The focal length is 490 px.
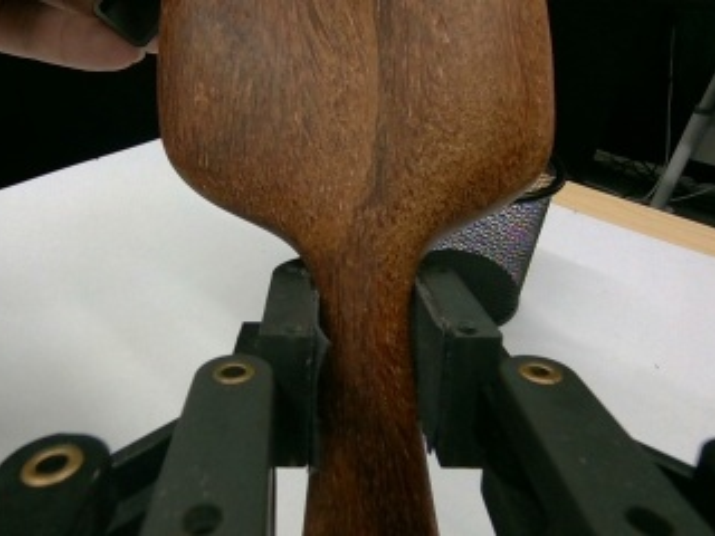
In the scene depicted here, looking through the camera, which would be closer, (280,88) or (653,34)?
(280,88)

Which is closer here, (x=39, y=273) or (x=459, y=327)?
(x=459, y=327)

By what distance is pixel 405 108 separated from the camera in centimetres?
7.5

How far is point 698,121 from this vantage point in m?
1.405

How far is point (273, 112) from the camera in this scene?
75 millimetres

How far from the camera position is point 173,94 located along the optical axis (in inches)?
2.92

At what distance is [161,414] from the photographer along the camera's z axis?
0.245 meters

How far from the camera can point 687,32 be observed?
4.903 ft

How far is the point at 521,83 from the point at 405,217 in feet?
0.091

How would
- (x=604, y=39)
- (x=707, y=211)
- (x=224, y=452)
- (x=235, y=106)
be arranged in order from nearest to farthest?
(x=224, y=452), (x=235, y=106), (x=604, y=39), (x=707, y=211)

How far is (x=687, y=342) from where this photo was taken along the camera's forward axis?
0.312 metres

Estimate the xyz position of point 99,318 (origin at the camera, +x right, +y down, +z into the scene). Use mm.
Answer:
(-165, 32, 298)

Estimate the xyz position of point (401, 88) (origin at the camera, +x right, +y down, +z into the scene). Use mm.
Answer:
(7, -28, 75)

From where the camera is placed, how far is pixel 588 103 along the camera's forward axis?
62.82 inches

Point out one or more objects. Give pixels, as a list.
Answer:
- dark mesh cup (492,240)

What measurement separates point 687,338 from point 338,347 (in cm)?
31.2

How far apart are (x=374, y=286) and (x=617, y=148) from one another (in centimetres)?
200.9

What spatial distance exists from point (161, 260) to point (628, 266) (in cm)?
34.6
